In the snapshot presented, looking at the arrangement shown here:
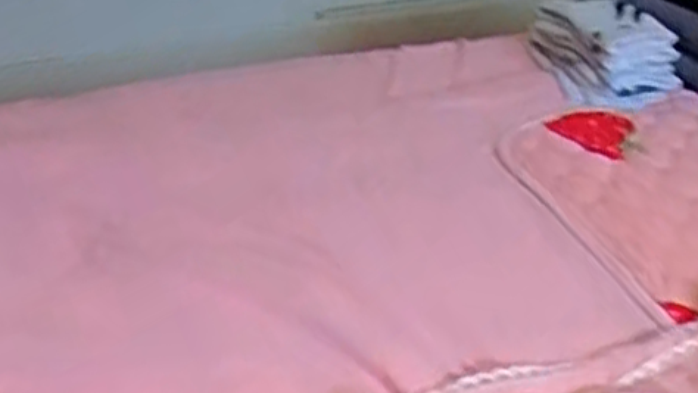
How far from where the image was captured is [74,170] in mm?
838

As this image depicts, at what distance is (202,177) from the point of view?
79.1cm

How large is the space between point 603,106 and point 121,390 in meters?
0.627

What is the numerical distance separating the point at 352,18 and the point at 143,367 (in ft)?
4.330

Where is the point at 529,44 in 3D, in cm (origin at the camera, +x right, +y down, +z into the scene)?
(22.6, -19.0, 110.9)

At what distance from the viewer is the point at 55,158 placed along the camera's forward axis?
2.800ft

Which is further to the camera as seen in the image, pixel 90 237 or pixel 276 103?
pixel 276 103

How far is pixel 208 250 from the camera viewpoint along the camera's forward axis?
0.725 metres

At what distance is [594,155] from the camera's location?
90.1 cm

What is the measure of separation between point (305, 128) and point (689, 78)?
0.461 meters

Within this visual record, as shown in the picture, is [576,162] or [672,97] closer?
[576,162]

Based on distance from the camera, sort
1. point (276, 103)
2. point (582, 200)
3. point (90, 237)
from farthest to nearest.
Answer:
point (276, 103), point (582, 200), point (90, 237)

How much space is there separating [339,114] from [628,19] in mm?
366

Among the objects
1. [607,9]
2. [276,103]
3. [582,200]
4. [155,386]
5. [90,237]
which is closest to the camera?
[155,386]

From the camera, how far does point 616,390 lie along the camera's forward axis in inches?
25.92

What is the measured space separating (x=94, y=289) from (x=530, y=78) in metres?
0.583

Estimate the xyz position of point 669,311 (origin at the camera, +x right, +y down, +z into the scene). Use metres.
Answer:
(0.262, 0.094, 0.733)

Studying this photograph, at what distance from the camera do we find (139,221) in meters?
0.761

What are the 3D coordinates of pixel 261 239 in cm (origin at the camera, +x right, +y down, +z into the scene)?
(-7.3, 3.5, 73.6)

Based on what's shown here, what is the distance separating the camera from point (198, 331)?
665mm

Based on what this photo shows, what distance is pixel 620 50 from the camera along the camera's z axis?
97.1cm

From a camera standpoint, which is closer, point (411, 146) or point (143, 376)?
point (143, 376)

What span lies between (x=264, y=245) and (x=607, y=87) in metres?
0.464
